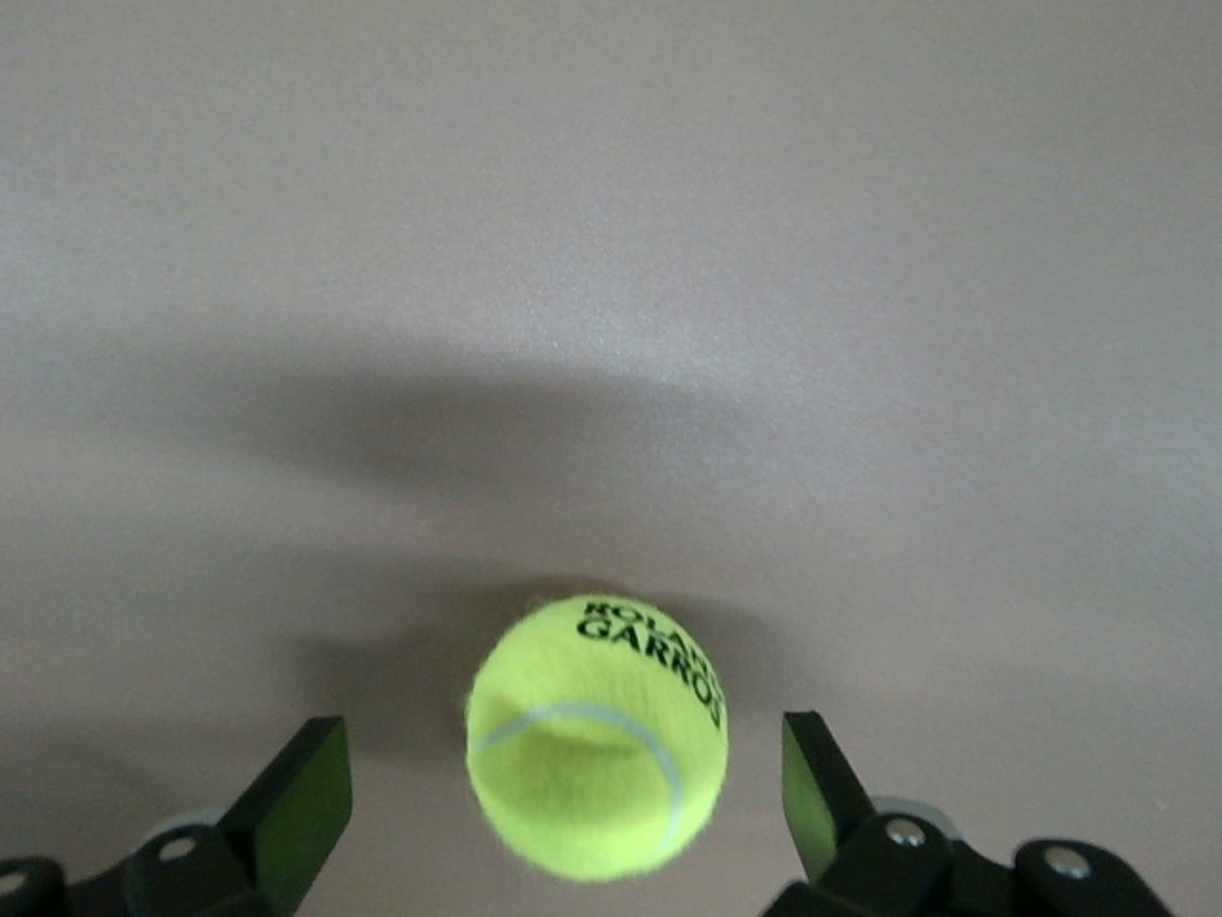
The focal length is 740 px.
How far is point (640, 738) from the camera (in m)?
0.167
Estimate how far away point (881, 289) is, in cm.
21.7
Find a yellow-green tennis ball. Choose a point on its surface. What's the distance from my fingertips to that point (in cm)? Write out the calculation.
Where the fingertips would meet: at (567, 730), depth ≈ 16.4 cm
Yellow-green tennis ball: at (598, 734), depth ≈ 16.6 cm
Ahead = object depth - fingertip depth = 16.6 - 16.4 = 0.2 cm
Right of the fingertips ≈ 0.7 cm
Down from the fingertips ≈ 0.2 cm
Total distance = √(ahead² + right² + down²) = √(0.2² + 0.7² + 0.2²) = 0.8 cm
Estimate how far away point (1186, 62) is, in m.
0.215
